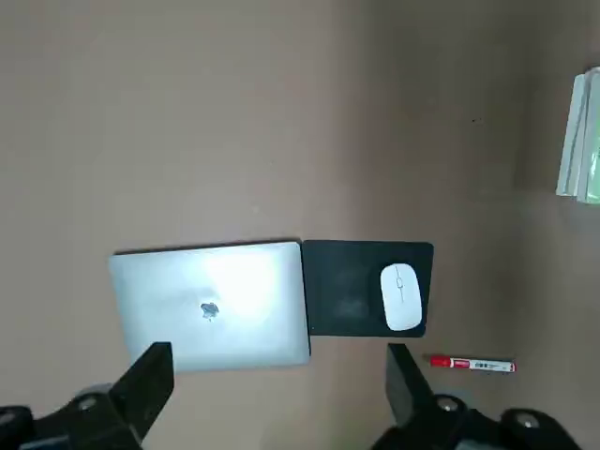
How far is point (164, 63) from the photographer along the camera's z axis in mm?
522

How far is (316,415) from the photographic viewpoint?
25.26 inches

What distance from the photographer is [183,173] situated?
0.555 meters

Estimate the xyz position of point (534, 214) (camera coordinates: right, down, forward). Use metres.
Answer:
(0.363, -0.025, 0.562)

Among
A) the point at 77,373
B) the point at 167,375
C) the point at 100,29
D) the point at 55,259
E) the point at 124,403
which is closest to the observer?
the point at 124,403

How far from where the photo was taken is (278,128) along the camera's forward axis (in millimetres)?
540

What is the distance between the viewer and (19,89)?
0.532 metres

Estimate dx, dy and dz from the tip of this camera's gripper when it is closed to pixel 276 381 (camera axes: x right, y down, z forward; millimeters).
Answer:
(-36, 211, 472)

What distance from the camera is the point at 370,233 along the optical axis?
57.1cm

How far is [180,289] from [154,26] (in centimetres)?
39.2

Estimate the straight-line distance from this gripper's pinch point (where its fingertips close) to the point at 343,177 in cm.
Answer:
42.5

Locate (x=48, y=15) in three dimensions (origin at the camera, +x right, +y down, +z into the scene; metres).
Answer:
(-0.358, -0.304, 0.510)

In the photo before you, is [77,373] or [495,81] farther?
[77,373]

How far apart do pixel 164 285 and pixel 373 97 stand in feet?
1.426

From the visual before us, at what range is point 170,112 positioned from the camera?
537 millimetres

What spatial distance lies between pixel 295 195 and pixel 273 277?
0.445 feet

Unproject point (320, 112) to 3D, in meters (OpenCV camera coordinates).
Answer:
(0.027, -0.172, 0.534)

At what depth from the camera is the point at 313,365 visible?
621mm

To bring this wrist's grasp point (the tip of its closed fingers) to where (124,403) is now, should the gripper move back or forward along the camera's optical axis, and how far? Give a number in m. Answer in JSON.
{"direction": "back", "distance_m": 0.050}

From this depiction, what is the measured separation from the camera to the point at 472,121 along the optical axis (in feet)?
1.752

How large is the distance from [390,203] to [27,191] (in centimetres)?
56.6

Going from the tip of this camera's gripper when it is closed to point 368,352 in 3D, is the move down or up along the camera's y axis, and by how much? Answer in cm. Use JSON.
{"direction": "down", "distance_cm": 15.5}

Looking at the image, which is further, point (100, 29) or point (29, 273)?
point (29, 273)

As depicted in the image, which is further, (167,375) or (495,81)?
(495,81)

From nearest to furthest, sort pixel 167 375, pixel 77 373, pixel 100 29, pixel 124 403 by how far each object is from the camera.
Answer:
pixel 124 403 → pixel 167 375 → pixel 100 29 → pixel 77 373

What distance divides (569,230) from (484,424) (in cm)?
60.2

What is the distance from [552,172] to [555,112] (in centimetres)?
8.8
